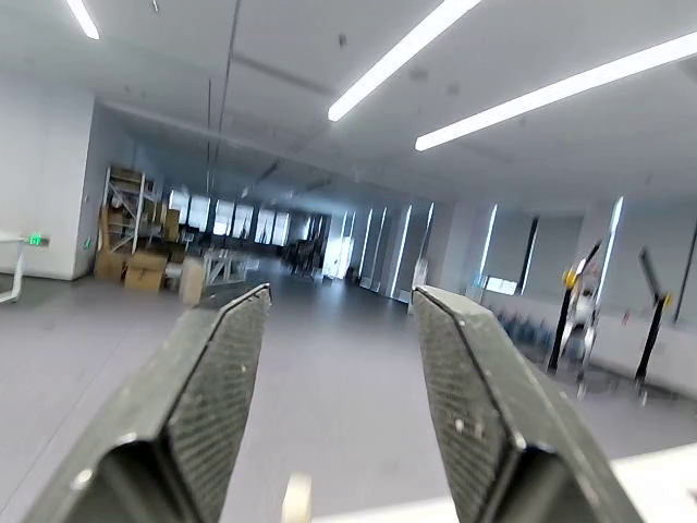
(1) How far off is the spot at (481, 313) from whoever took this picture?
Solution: Relative to the camera, the spot at (481, 313) sits at a depth of 0.07 m.
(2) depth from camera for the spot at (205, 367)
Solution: Looking through the camera, the spot at (205, 367) is about 0.06 m away.
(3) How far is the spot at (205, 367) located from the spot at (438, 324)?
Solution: The Euclidean distance from the spot at (205, 367) to the spot at (438, 324) measures 0.05 m.
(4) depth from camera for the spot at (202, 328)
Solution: The distance from the camera to the spot at (202, 328) comes out to 0.07 m.
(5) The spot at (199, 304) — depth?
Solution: Looking through the camera, the spot at (199, 304) is about 0.07 m away.
